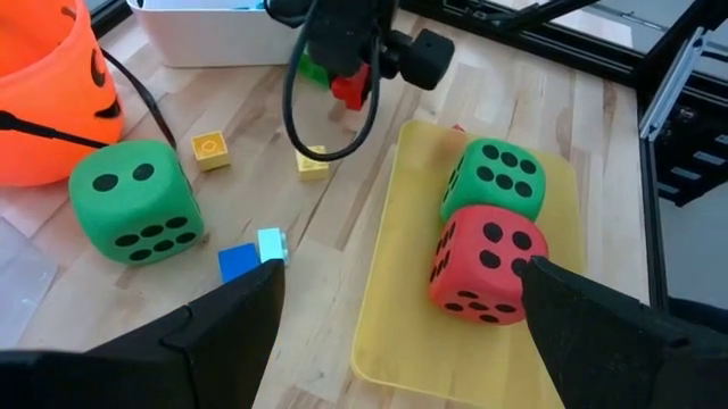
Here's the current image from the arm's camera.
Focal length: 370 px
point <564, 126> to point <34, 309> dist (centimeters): 62.2
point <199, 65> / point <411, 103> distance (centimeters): 27.5
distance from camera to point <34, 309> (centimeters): 30.4
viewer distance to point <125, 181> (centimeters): 28.7
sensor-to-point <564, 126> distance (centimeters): 50.9
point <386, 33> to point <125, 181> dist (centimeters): 26.5
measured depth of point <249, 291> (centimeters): 8.2
